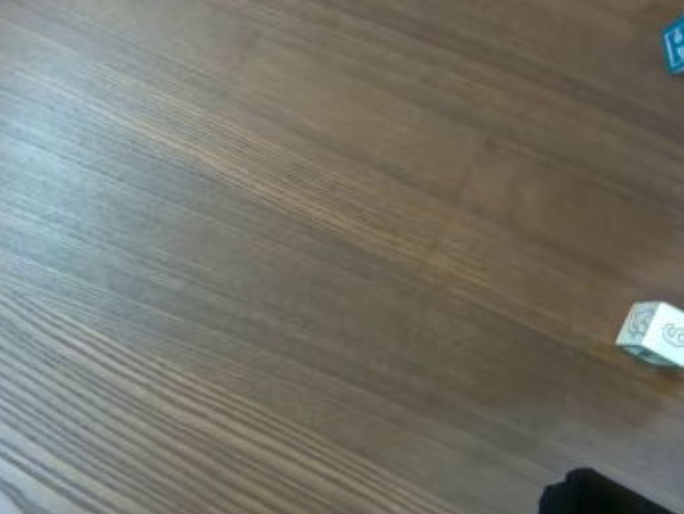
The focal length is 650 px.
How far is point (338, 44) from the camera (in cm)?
42.8
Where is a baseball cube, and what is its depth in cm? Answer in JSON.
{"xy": [659, 334], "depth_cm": 38.3}
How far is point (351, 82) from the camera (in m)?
0.43
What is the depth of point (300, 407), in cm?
40.7
